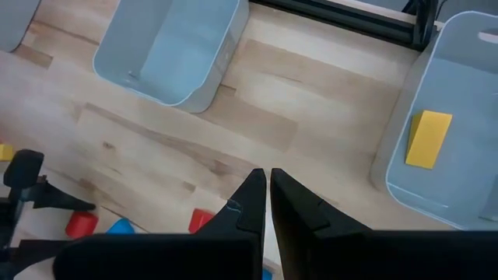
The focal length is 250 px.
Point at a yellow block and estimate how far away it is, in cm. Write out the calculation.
Position in the image: (431, 121)
Edges: (422, 166), (433, 112)
Size in the image = √((433 - 422)² + (166 - 112)²) = 55 px
Physical size ≈ 6.3 cm
Depth = focal length × physical size / size in the image = 250 × 6.3 / 55 = 28.6 cm
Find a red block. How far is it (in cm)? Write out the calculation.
Position in the image: (201, 216)
Edges: (189, 226), (206, 210)
Size in the image = √((206 - 189)² + (226 - 210)²) = 23 px
Physical size ≈ 3.2 cm
Depth = focal length × physical size / size in the image = 250 × 3.2 / 23 = 34.8 cm
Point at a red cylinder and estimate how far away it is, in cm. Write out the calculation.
Position in the image: (83, 221)
Edges: (70, 220), (92, 230)
Size in the image = √((92 - 70)² + (230 - 220)²) = 24 px
Physical size ≈ 3.3 cm
Depth = focal length × physical size / size in the image = 250 × 3.3 / 24 = 34.4 cm
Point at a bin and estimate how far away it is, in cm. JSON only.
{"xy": [168, 43], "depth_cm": 37.7}
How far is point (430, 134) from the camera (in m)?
0.280
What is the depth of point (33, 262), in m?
0.317
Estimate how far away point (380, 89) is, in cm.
31.7
